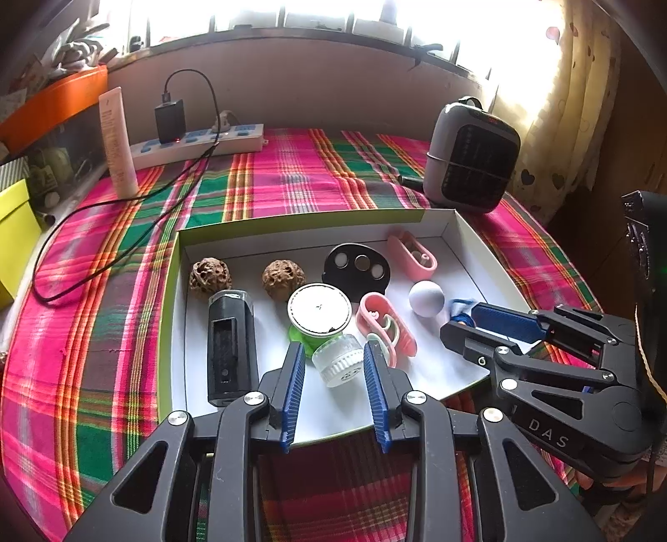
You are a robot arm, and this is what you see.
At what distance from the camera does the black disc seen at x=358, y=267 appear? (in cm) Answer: approx. 16.8 cm
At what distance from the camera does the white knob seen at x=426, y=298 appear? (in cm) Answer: approx. 16.6 cm
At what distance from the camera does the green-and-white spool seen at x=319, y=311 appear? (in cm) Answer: approx. 13.4 cm
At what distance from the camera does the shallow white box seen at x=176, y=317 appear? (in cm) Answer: approx. 13.6 cm
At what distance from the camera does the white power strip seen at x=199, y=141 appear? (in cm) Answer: approx. 30.1 cm
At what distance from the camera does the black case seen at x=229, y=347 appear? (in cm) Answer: approx. 12.3 cm
